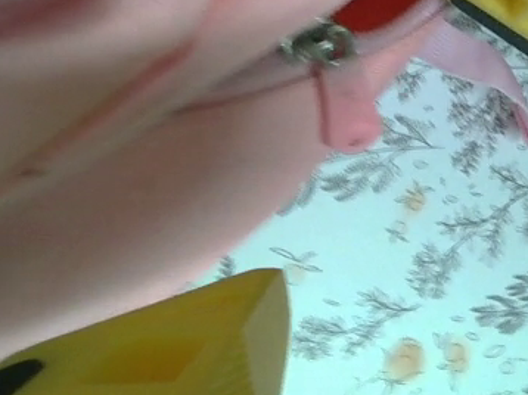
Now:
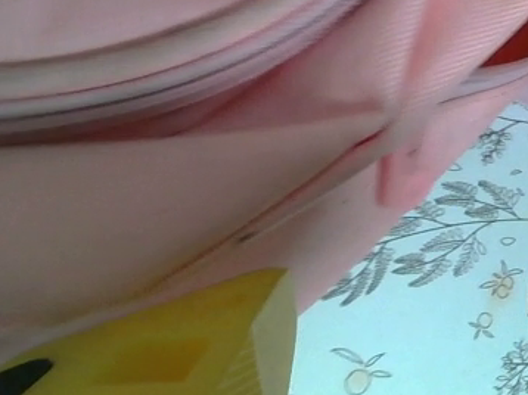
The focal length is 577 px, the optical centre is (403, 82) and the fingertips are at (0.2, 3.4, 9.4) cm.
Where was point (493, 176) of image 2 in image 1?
[408, 111]
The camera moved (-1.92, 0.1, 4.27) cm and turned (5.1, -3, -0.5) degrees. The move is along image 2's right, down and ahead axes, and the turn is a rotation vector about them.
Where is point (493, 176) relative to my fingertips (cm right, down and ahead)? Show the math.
Same point in image 1: (408, 111)
Lens distortion: small
With the camera's turn undone = (408, 111) rotated by (-5.1, 3, 0.5) degrees = (438, 163)
Parallax in x = 438 - 493 = -55 px
Pixels from centre = 438 - 403 = 35 px
Depth = (focal length · move right - pixels from centre · move ahead) / parallax = (577 · (-1.92) - 35 · 4.27) / (-55) = (-1107.84 - 149.45) / (-55) = -1257.29 / (-55) = 22.9 cm
Right of the camera = (x - centre x) · depth / focal length = (493 - 403) · 22.9 / 577 = 3.6 cm
Down from the camera = (y - centre y) · depth / focal length = (176 - 82) · 22.9 / 577 = 3.7 cm
Offset = (right, down, depth) - fingertips = (3.6, 3.7, 22.9) - (0.2, 3.4, 9.4) = (3.4, 0.3, 13.5) cm
Between the fingers? no
